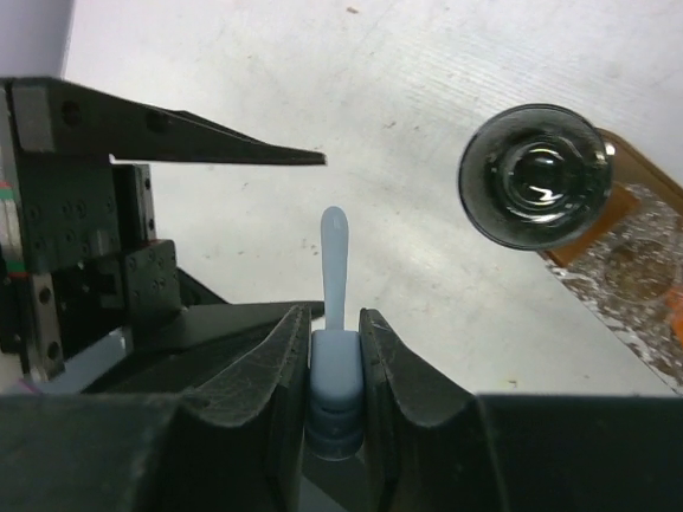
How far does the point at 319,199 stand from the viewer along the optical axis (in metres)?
0.484

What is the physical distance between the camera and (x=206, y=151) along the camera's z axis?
183 mm

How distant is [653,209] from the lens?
27.3 centimetres

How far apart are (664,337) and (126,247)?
309 millimetres

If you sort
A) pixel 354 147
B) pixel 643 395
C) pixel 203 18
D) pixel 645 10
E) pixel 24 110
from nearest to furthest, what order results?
pixel 24 110 < pixel 645 10 < pixel 643 395 < pixel 354 147 < pixel 203 18

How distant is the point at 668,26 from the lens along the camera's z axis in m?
0.330

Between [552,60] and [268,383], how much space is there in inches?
14.96

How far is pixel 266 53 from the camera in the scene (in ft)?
1.590

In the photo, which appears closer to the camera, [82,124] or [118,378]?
[82,124]

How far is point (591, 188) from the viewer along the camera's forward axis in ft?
0.887

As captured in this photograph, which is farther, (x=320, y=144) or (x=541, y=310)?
(x=320, y=144)

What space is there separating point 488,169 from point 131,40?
487 millimetres

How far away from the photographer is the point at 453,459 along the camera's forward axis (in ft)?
0.118

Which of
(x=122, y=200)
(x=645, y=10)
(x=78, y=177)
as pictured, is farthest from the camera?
(x=645, y=10)

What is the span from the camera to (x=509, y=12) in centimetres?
37.5

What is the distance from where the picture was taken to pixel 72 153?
0.141 metres

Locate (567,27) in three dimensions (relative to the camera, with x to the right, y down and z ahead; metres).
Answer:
(0.176, -0.177, 0.358)

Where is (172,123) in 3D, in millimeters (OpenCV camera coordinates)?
(-63, -49, 173)

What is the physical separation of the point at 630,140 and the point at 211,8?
1.428ft

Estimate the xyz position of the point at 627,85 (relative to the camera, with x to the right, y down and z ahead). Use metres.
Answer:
(0.215, -0.128, 0.346)

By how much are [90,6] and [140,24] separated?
0.095m

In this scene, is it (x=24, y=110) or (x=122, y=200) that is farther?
(x=122, y=200)
